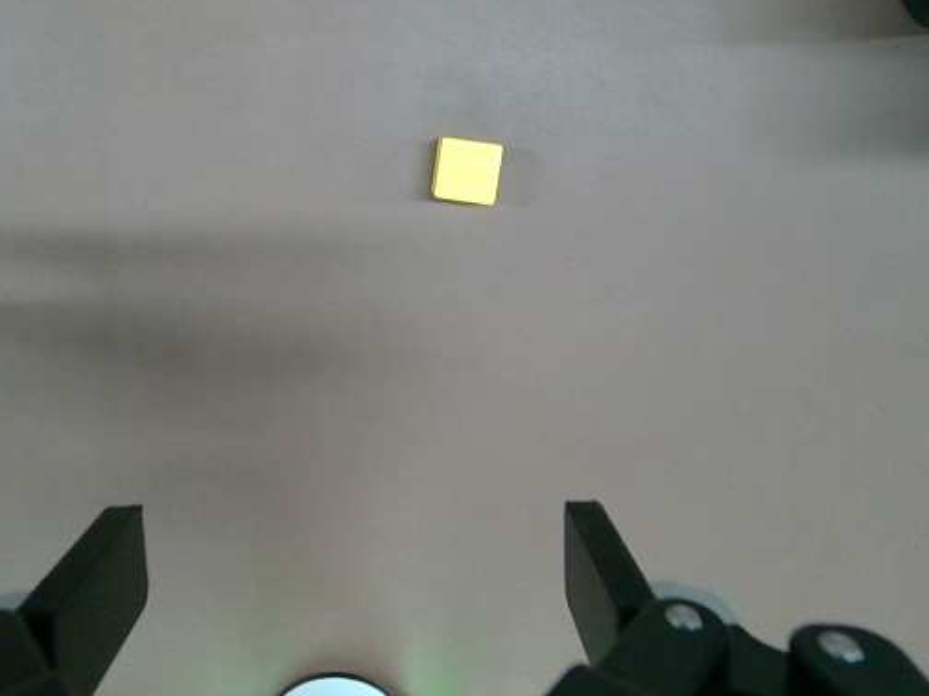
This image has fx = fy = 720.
### What is the fingertip distance to the block at <470, 172>?
17in.

